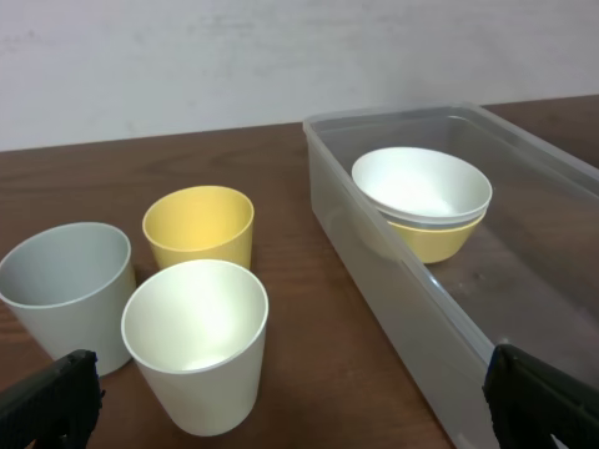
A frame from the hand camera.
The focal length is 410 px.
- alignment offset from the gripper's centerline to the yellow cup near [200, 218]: Left: 66 mm, then down: 62 mm.
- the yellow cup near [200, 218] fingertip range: 234 mm.
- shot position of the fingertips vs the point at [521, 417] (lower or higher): Higher.
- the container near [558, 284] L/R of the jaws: Right.
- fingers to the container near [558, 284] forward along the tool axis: 212 mm.
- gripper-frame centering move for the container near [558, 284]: Right: 231 mm, then down: 122 mm.
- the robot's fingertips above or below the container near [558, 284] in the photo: Below.
